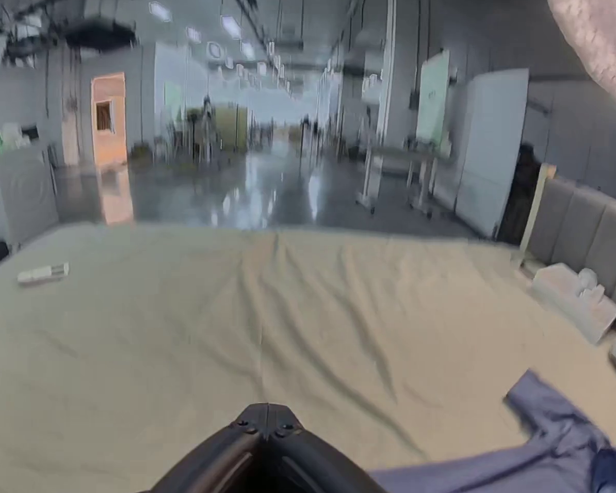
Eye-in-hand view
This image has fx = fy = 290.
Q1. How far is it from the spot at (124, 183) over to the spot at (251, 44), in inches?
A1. roughly 182.8 inches

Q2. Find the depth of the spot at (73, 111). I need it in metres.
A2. The camera is 5.059 metres from the spot at (73, 111).

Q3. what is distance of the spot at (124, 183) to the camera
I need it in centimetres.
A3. It's roughly 400.2 centimetres from the lens.

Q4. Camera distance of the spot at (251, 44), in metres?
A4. The camera is 5.984 metres from the spot at (251, 44).

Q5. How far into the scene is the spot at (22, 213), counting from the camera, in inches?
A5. Roughly 61.6 inches.

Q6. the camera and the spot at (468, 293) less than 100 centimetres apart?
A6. yep

